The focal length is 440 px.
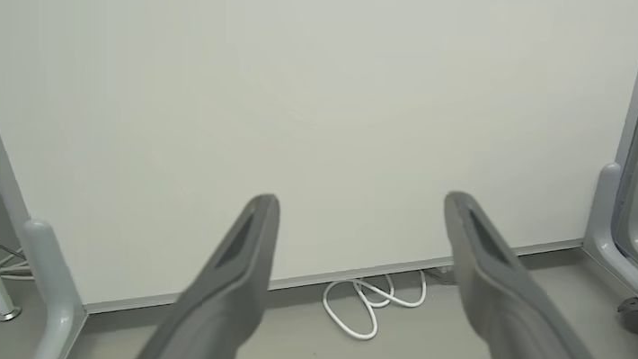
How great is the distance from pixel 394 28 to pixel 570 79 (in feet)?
0.997

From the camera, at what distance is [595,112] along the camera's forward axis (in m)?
0.684

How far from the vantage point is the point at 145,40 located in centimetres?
58.8

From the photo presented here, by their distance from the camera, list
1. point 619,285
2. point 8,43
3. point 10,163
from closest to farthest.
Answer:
point 8,43 → point 10,163 → point 619,285

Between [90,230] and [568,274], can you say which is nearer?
[90,230]

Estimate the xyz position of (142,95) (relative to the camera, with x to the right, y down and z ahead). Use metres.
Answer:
(-0.234, -0.112, 0.619)

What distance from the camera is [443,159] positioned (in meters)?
0.701

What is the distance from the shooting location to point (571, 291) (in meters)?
0.788

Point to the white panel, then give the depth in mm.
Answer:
(303,61), 613 mm

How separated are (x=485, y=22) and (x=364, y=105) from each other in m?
0.213

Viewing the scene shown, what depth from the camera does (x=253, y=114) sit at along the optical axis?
2.107 ft

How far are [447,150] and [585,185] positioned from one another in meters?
0.290

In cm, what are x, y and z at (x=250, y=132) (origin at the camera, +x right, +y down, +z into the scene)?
(-9.7, -6.8, 65.4)

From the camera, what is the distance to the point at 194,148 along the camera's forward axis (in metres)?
0.660

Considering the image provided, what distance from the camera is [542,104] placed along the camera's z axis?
2.198 ft

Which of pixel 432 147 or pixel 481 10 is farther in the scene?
pixel 432 147

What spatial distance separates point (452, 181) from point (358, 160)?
6.55 inches

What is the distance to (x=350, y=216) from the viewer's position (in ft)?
2.406
